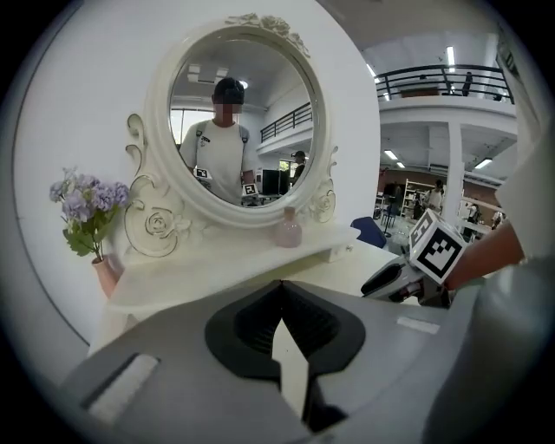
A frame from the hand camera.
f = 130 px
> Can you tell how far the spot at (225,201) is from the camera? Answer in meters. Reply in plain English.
In this image, the depth of the spot at (225,201) is roughly 0.288 m.
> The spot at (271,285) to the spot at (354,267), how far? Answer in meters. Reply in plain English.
Between the spot at (271,285) and the spot at (354,267), the distance is 0.417 m.
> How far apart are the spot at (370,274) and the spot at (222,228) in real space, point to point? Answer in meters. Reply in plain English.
The Euclidean distance from the spot at (370,274) to the spot at (222,228) measures 0.468 m.
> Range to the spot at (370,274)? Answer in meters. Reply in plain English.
The distance from the camera to the spot at (370,274) is 0.360 m.
